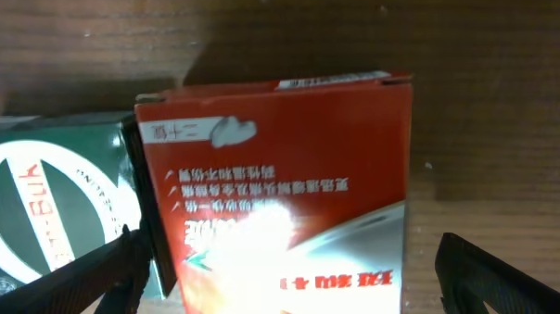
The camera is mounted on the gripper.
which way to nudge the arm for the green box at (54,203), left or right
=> left
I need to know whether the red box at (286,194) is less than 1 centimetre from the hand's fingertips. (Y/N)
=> N
